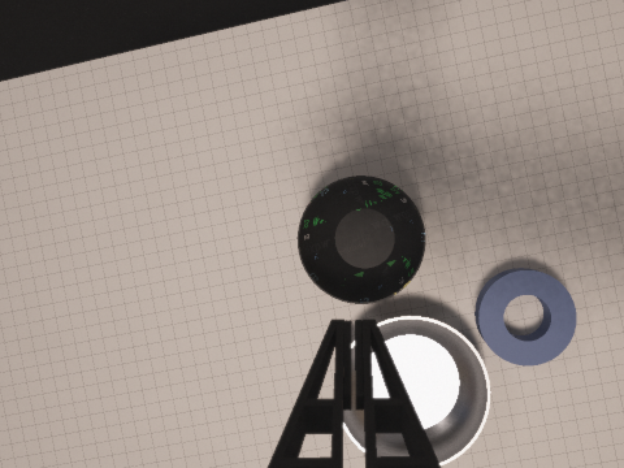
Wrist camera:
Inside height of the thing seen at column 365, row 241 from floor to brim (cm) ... 4.2
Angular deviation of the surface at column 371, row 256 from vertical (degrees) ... 90
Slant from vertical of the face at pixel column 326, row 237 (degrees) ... 40
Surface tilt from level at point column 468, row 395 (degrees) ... 39
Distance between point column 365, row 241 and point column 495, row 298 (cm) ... 10.0
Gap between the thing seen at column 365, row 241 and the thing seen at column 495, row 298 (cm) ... 5.3
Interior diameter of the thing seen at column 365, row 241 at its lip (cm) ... 8.2
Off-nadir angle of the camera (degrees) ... 9
